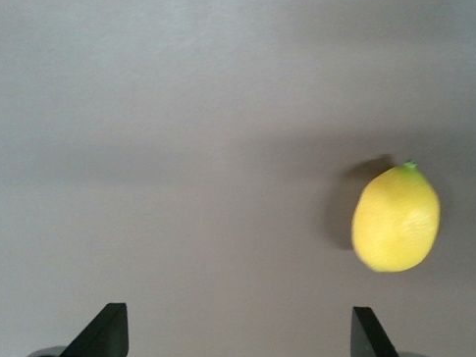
Query: Estimate the lemon at column 396, row 212's real width, not how big it looks in the image. (Unit: centimetres)
Result: Roughly 7.4cm.
Query: Where along the depth axis is the lemon at column 396, row 212, counting from the camera, in centimetres?
Result: Approximately 28.1cm.
